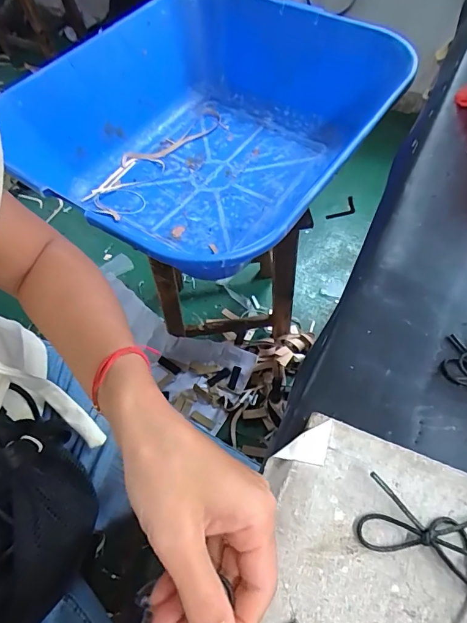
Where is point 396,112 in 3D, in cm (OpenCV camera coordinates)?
(60.7, -73.7, 156.3)

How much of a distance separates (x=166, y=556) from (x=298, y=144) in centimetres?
81.4

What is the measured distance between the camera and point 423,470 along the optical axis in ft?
0.83

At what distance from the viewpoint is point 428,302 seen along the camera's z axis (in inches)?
13.40

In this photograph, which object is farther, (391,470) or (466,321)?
(466,321)

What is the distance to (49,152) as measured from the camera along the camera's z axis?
2.400 feet

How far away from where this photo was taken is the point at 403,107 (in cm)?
154.8

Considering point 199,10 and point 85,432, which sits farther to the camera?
point 199,10

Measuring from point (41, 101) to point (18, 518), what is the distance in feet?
2.21

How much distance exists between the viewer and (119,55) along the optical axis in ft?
2.62

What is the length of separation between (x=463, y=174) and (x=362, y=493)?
0.33 metres

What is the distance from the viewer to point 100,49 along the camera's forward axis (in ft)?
2.52

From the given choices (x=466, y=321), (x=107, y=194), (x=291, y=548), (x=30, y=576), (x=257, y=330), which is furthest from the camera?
(x=257, y=330)

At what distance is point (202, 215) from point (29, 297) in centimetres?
47.1

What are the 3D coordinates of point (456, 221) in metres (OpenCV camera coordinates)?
(0.204, -0.083, 0.385)

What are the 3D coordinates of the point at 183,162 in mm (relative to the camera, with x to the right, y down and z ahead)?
(-98, -294, 824)

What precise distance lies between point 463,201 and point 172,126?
654 mm

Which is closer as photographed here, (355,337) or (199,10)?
(355,337)

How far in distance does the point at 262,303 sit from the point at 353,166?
0.54 metres

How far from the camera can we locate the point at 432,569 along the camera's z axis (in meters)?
0.23

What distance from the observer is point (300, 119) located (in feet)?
2.83

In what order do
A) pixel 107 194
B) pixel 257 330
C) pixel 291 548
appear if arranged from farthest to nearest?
pixel 257 330, pixel 107 194, pixel 291 548

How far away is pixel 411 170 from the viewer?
0.41m
